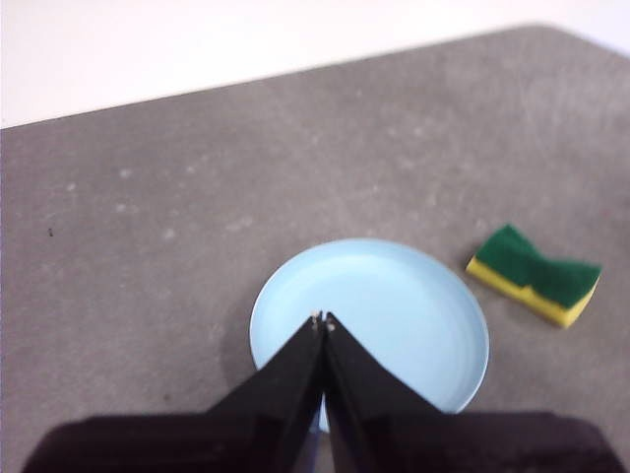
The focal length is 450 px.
Along the camera's viewing axis, the cloth near column 536, row 276 is 0.417 m out.
Relative to the surface at column 350, row 457, the surface at column 321, row 450 is further back by 0.240 m.
distance from the plate near column 394, row 315 to the cloth near column 536, row 276 is roughly 0.138 m
